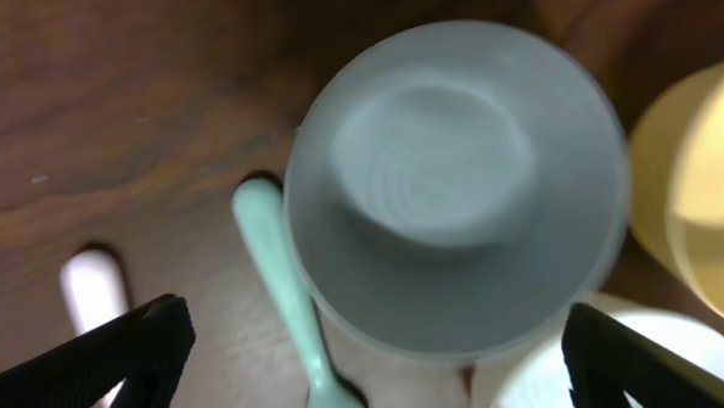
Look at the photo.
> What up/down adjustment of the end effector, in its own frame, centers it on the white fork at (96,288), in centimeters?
down by 4.1
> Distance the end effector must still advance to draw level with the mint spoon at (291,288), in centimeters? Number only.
7.3
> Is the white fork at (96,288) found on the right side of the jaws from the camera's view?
Nope.
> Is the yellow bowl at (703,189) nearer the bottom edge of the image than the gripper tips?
Nope.
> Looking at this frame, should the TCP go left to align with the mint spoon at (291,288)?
Yep.
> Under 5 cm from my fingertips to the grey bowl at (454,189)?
Nope.
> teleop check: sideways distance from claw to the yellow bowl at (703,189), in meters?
right by 0.161
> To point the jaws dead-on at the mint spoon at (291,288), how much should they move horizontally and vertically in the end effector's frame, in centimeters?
left by 3.7, down by 4.6
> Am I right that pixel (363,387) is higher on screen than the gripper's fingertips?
Nope.
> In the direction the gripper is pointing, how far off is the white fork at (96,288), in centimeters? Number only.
6.6
